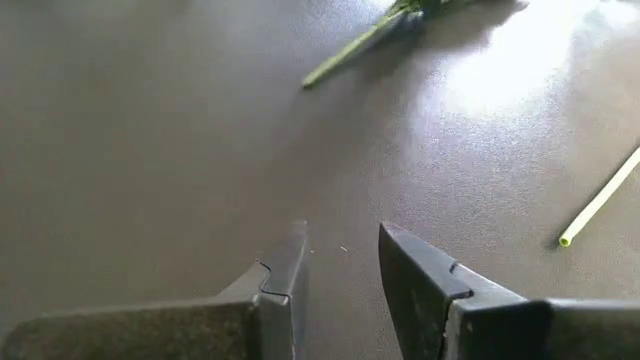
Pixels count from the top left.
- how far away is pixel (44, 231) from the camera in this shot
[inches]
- 5.6 inches
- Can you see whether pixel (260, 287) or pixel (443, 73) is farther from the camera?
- pixel (443, 73)
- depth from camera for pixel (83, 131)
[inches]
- 7.1 inches
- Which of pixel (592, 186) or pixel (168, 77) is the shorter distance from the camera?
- pixel (592, 186)
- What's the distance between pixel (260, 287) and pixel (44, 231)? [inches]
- 5.4 inches
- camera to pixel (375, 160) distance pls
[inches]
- 6.8 inches
